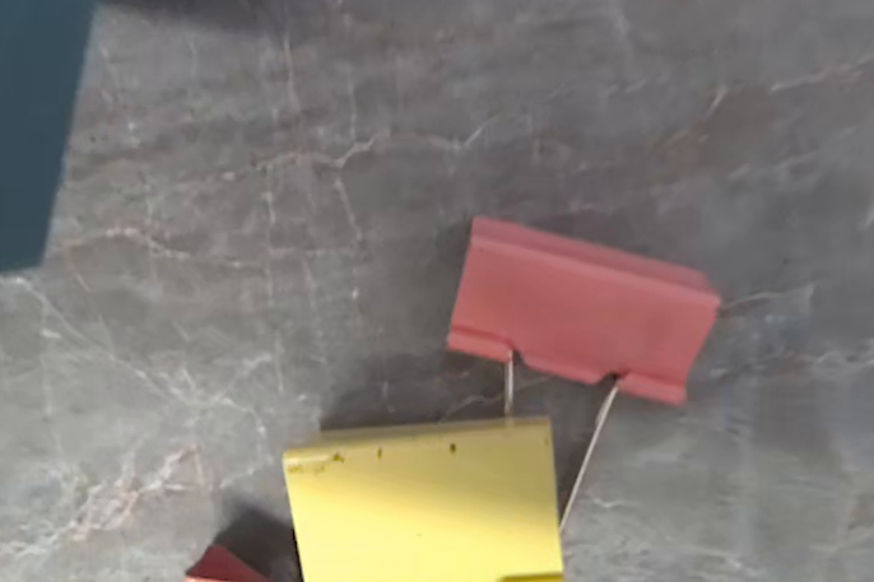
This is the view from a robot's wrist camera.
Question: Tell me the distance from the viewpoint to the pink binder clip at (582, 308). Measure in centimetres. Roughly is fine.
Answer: 17 centimetres.

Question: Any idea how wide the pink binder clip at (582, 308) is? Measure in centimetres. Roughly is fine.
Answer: 3 centimetres.

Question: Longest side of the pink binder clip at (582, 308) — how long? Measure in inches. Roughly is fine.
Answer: 2 inches.

